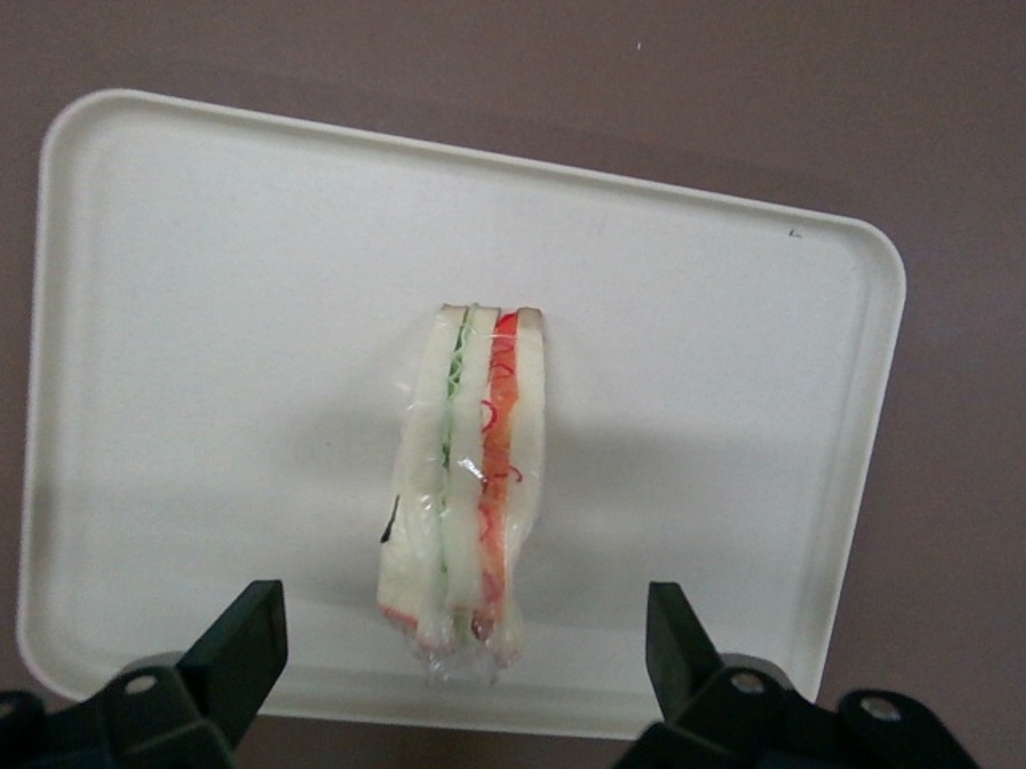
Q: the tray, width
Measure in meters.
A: 0.27 m
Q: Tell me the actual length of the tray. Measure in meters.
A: 0.39 m
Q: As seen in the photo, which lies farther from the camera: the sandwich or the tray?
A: The tray
